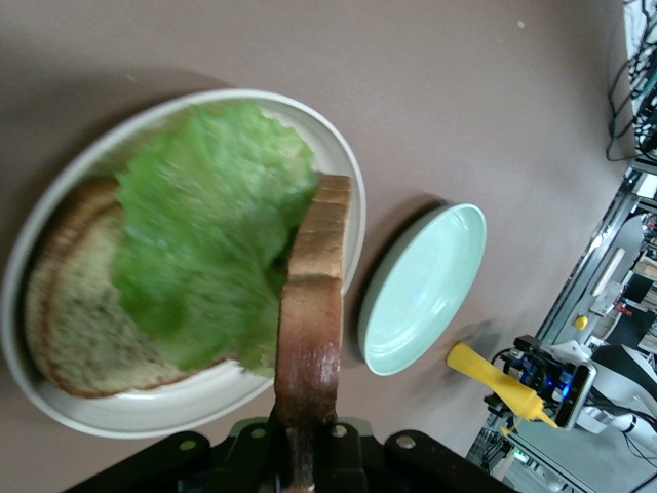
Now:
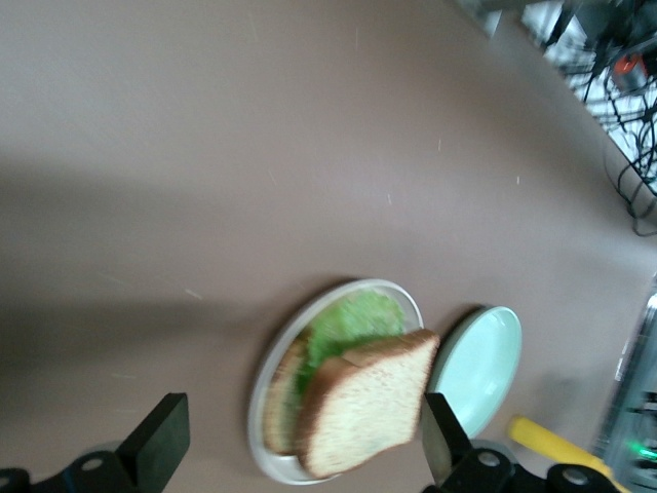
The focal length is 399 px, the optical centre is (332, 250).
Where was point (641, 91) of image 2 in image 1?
out of view
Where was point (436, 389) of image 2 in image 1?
[375, 303]
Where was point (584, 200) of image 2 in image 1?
[577, 94]
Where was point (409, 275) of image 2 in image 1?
[351, 127]
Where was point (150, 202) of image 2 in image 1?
out of view
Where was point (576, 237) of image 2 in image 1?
[557, 141]
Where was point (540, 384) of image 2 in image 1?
[486, 309]
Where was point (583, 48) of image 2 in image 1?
out of view
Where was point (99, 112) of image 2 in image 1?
out of view
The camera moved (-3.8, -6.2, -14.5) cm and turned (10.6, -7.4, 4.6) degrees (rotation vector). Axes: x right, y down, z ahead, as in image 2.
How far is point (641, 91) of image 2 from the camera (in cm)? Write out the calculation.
In image 1: out of view, so can't triangulate
Estimated depth ≈ 66.3 cm
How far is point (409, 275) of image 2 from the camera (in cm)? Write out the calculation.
In image 1: (351, 127)
Lens distortion: small
Corrected for the turn = (351, 127) rotated by (-10.6, 7.4, -4.6) degrees = (395, 200)
Disparity in y = 200 - 275 = -75 px
Pixels from centre = 200 - 250 = -50 px
Depth = (focal length * move down - pixels from centre * move ahead) / disparity = (399 * (-6.2) - (-50) * (-14.5)) / (-75) = (-2473.8 - 725) / (-75) = -3198.8 / (-75) = 42.7 cm
